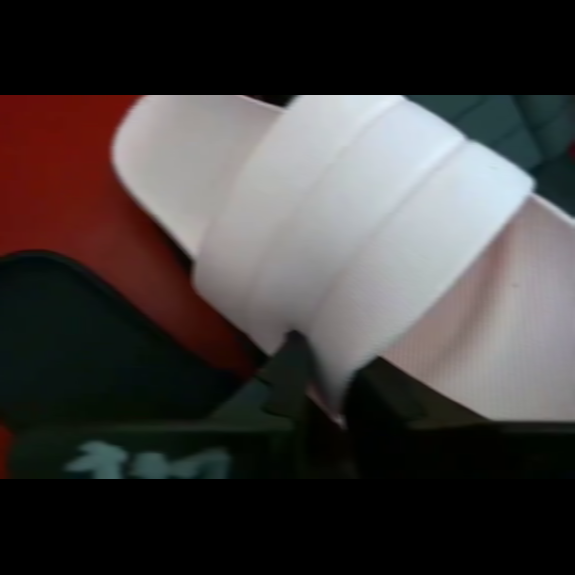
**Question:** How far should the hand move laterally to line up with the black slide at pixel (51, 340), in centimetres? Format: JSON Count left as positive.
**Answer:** {"left_cm": 14.0}

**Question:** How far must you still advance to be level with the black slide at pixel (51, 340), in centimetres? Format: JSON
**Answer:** {"value_cm": 7.0}

